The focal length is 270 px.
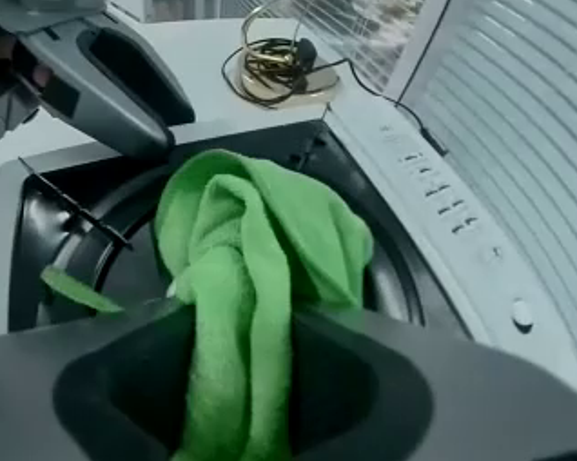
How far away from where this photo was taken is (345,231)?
0.12 meters

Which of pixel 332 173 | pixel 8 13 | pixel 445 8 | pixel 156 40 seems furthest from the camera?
pixel 156 40

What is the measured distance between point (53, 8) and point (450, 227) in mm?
278

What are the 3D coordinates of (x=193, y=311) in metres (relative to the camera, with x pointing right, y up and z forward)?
(-0.033, -0.030, 0.095)

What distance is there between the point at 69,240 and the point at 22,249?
1.12 inches

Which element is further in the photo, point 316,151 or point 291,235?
point 316,151

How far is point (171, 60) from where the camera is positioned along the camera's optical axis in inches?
13.44

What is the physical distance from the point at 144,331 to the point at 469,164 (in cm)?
42.7

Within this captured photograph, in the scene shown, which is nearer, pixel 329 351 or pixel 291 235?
pixel 329 351

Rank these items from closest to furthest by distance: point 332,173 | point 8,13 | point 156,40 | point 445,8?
point 8,13, point 332,173, point 445,8, point 156,40

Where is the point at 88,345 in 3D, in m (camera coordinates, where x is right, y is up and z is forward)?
(-0.046, -0.030, 0.056)

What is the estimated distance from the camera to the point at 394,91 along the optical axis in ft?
1.25

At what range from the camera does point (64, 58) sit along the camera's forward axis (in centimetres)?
9.0

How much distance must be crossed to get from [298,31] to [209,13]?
111.3cm

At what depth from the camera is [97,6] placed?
0.378 ft

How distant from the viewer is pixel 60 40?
0.296ft

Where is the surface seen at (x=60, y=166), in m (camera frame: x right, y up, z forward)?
(-0.142, 0.033, 0.134)

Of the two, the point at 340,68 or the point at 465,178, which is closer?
the point at 465,178

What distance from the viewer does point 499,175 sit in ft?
1.05

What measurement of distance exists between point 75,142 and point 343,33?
50.4 cm

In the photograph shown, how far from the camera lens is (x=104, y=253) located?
12.0cm

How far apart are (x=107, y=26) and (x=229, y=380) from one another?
8.33 inches

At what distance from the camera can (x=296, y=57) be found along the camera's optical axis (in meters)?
0.33
